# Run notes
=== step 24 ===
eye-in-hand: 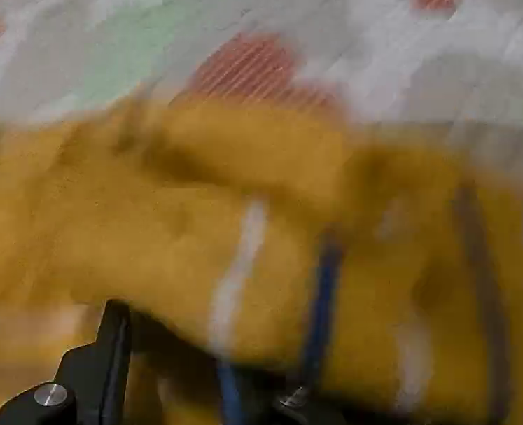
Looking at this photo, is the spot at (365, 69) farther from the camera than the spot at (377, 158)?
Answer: Yes
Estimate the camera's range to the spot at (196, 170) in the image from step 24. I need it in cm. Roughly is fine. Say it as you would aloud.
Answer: Fifteen centimetres
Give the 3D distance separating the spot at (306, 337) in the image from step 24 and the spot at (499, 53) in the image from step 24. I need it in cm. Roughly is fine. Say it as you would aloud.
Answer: Fifteen centimetres
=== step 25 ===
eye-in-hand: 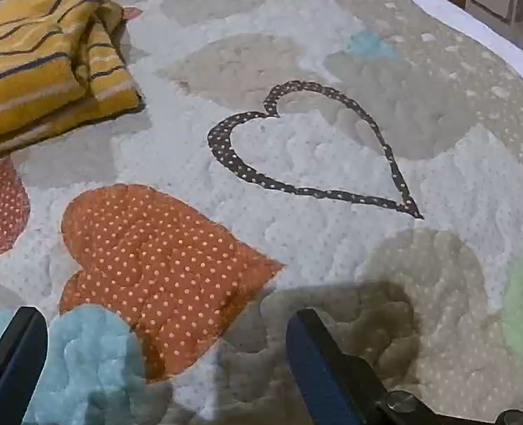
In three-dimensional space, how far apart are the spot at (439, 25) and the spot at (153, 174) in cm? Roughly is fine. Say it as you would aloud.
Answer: Thirty centimetres
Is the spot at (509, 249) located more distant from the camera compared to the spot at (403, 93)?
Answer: No
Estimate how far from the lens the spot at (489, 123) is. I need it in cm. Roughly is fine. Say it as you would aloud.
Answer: Twenty-six centimetres
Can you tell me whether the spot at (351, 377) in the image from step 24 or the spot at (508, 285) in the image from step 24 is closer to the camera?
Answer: The spot at (351, 377) in the image from step 24
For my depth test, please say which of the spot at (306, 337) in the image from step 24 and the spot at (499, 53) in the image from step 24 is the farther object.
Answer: The spot at (499, 53) in the image from step 24
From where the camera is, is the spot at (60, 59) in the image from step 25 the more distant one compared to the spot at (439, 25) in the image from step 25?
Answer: No
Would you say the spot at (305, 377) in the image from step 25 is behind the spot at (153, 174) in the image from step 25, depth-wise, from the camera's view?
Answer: No
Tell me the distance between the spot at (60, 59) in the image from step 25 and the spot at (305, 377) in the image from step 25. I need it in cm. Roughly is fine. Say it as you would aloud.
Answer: Twenty-three centimetres
